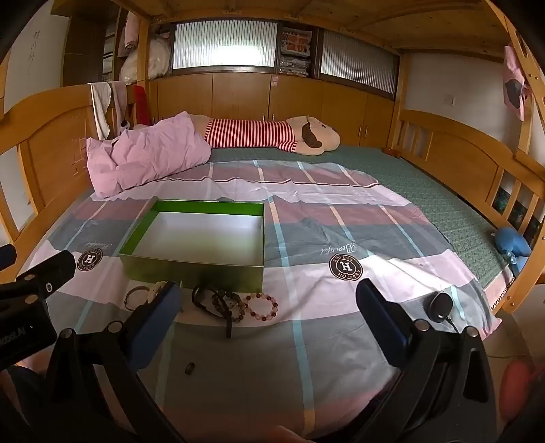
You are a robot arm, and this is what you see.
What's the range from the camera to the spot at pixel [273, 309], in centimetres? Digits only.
34.5
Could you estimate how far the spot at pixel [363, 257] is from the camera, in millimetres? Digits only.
451
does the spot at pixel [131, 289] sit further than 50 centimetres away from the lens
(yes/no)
no
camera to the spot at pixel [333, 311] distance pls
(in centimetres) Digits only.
34.5
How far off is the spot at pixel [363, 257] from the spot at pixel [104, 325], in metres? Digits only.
0.564
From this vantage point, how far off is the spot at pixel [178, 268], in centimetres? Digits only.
33.2
